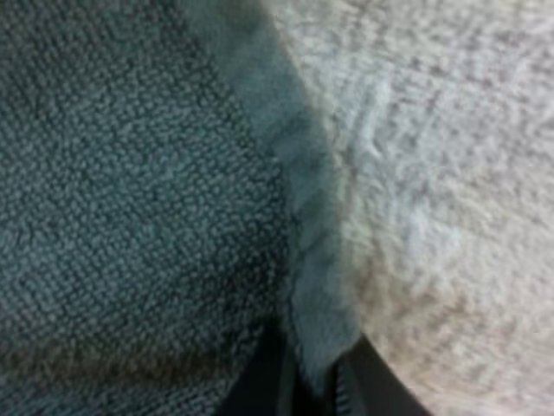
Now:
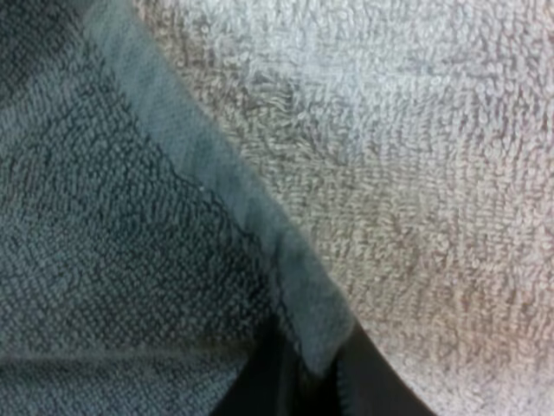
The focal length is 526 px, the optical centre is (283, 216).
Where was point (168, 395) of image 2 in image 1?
out of view
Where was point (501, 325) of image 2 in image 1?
out of view
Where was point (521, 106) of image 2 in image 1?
out of view
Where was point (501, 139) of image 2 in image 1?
out of view
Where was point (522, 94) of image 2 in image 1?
out of view
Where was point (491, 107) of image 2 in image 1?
out of view
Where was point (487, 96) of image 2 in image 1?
out of view
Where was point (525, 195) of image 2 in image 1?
out of view
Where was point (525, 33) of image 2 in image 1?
out of view
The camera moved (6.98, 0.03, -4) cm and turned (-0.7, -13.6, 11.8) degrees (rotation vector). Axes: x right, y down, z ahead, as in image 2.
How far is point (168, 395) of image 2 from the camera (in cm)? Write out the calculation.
Match in image 1: out of view, so can't triangulate
Depth ~ 14.5 cm
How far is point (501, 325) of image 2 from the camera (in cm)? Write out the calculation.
Match in image 1: out of view, so can't triangulate
Depth ~ 13.8 cm
